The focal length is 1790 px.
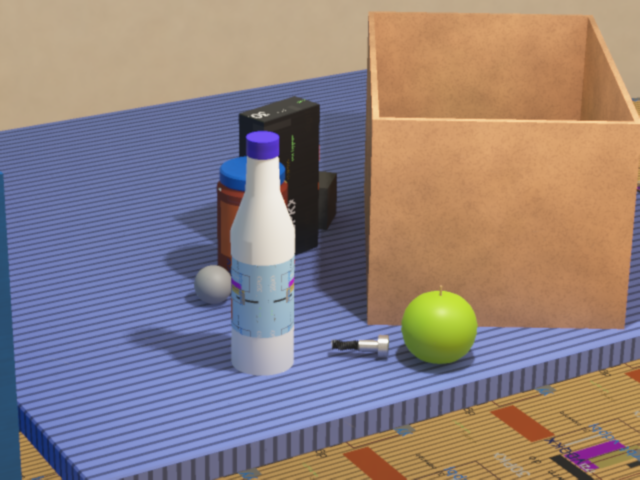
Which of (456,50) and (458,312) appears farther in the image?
(456,50)

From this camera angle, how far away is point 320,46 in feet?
14.031

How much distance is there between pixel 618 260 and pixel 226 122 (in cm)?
74.8

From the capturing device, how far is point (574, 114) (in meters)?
2.115

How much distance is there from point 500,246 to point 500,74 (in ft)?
1.244

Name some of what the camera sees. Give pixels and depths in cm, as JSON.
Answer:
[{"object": "bottle", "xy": [262, 267], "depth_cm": 166.2}]

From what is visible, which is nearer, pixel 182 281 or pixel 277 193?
pixel 277 193

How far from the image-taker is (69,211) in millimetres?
2080

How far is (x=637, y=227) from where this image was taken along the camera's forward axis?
6.750ft

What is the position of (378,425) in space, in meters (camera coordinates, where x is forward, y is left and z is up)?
(1.663, -0.054, -0.173)

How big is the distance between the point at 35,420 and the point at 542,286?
0.524 m

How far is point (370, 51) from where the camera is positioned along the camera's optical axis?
1.930 meters

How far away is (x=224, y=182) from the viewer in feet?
6.004

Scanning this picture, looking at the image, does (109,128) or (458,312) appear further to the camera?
(109,128)

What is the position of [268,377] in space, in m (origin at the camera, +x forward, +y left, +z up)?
(1.704, 0.049, -0.131)

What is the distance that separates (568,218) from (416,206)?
15.1 centimetres

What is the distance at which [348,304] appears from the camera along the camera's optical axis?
1.856 metres

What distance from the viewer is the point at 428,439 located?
2.945 m
